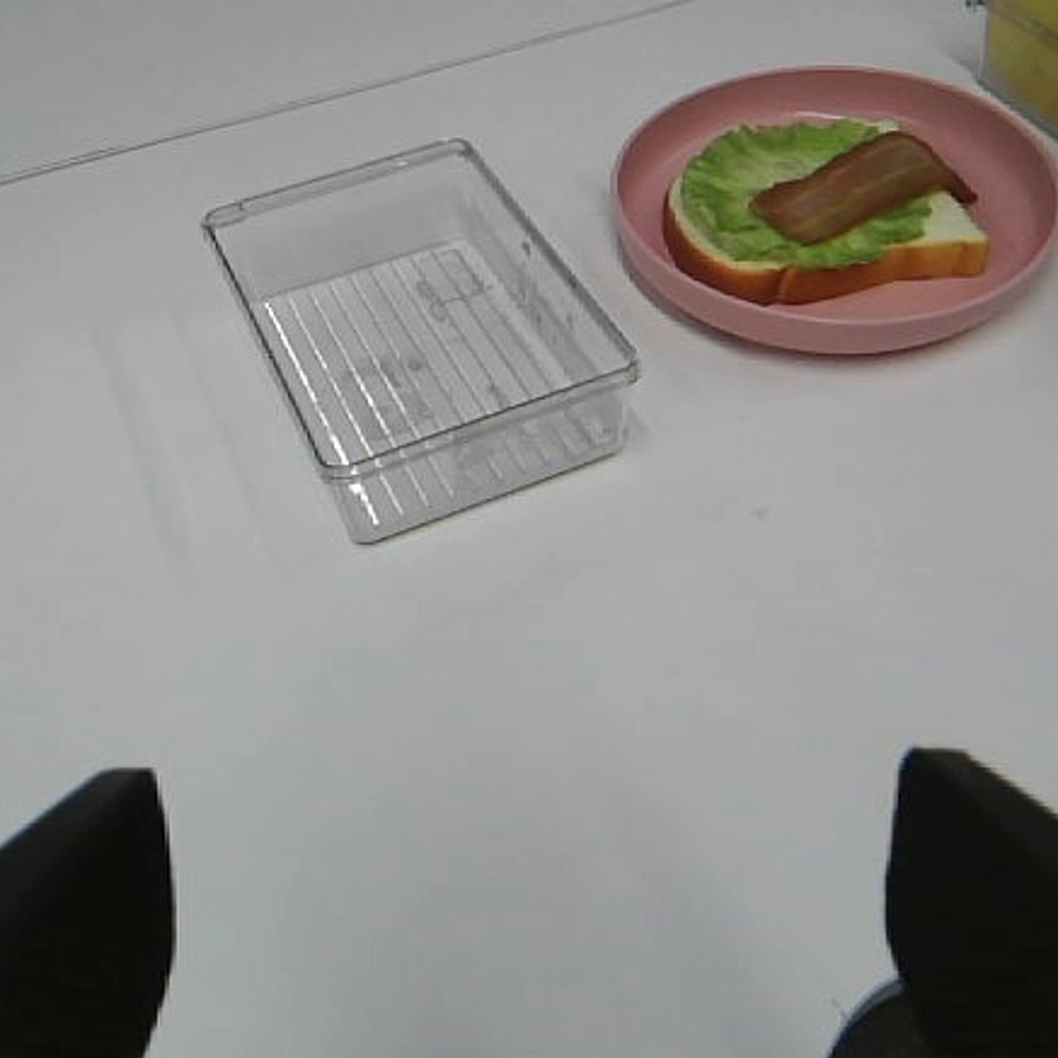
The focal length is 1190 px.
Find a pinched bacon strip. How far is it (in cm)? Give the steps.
Position in the image: (889, 168)
Edges: (758, 212), (943, 163)
Span in pixels = √((943 − 758)² + (212 − 163)²) = 191 px
True span ≈ 9.1 cm
Distance from the camera = focal length × true span ÷ span in pixels = 1190 × 9.1 ÷ 191 = 56.7 cm
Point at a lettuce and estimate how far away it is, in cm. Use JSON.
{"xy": [744, 158], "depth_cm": 59.2}
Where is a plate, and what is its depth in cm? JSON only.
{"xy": [986, 144], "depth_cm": 60.0}
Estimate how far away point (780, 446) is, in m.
0.500
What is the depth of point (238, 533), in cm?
48.2
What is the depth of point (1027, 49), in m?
0.631
